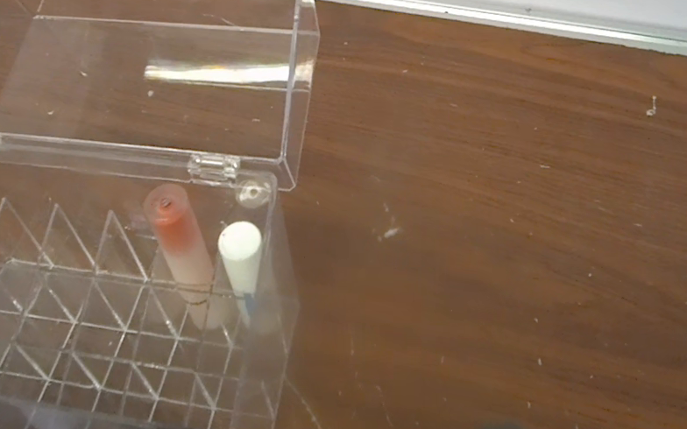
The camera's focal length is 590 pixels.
Relative to the spot at pixel (473,368), how far back does the spot at pixel (310,124) sit?
a: 45 millimetres b: 97 millimetres
Answer:
b
Compare the spot at pixel (499,322) with the spot at pixel (417,81): which one is closer to the camera?
a: the spot at pixel (417,81) b: the spot at pixel (499,322)
Answer:
b
In three-dimensional space, how far apart are the spot at pixel (417,136) and the spot at pixel (417,81)?
a: 51 millimetres b: 24 millimetres c: 12 millimetres d: 106 millimetres
Answer:
a
What is the depth value of the spot at pixel (417,136)?
a: 1003 millimetres b: 255 millimetres c: 636 millimetres d: 403 millimetres
Answer:
d
